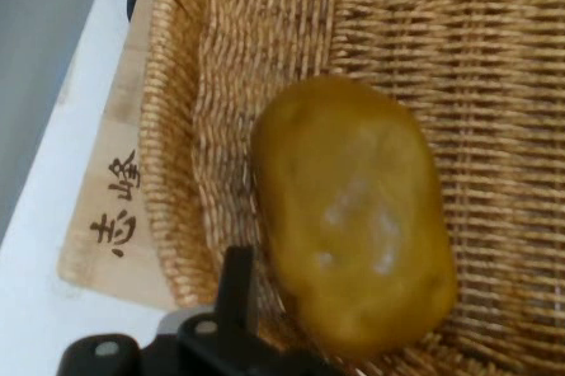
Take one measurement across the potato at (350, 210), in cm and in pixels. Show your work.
Actual size ≈ 9.1 cm
Endpoints: (326, 76), (376, 355)
Size in pixels = √((376 - 326)² + (355 - 76)²) = 283 px
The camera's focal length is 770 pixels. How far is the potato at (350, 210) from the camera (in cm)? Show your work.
Distance = focal length · actual size / size in pixels = 770 · 9.1 / 283 = 24.8 cm
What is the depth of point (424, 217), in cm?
23.1
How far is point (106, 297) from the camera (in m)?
0.312
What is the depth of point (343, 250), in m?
0.228
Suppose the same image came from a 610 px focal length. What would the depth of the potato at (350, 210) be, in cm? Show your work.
Distance = focal length · actual size / size in pixels = 610 · 9.1 / 283 = 19.6 cm
